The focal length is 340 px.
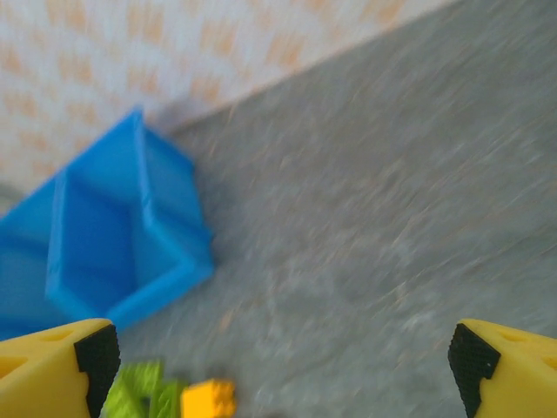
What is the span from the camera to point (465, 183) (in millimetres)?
324

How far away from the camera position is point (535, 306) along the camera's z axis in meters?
0.259

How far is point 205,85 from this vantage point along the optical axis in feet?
1.748

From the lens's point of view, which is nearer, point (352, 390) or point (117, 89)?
point (352, 390)

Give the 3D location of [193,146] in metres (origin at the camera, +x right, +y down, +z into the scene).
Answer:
(-0.143, -0.096, 0.551)

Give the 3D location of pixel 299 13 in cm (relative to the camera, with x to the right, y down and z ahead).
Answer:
(2.3, -24.9, 43.7)

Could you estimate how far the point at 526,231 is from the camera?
11.15 inches

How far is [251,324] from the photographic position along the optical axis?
368 millimetres

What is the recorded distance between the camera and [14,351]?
71 millimetres

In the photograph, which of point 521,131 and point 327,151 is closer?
point 521,131

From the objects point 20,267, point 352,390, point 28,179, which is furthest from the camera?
point 28,179

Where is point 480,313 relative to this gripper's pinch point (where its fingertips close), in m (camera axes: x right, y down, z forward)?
(0.161, 0.052, 0.181)

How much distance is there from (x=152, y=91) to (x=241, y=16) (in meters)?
0.194

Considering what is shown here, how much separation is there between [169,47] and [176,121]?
14.5 centimetres

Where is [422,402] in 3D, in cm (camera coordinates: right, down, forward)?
(11.2, 15.6, 26.8)

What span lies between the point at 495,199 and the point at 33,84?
2.107 feet

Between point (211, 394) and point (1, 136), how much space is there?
2.031 ft

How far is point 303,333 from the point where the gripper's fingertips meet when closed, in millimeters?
261

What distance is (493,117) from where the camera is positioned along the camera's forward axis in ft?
1.106

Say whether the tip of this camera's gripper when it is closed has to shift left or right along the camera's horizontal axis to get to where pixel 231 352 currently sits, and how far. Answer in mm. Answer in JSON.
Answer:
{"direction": "left", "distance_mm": 55}

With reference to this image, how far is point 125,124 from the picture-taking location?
46.0cm

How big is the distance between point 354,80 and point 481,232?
25.2 cm

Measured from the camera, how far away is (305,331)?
13.27 inches

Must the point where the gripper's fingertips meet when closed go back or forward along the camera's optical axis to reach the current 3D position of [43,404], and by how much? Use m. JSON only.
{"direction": "back", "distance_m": 0.027}

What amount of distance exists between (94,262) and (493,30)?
1.807 feet

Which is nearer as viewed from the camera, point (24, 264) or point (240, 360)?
point (240, 360)

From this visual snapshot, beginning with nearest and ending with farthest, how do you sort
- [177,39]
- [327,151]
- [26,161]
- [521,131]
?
[521,131] < [327,151] < [177,39] < [26,161]
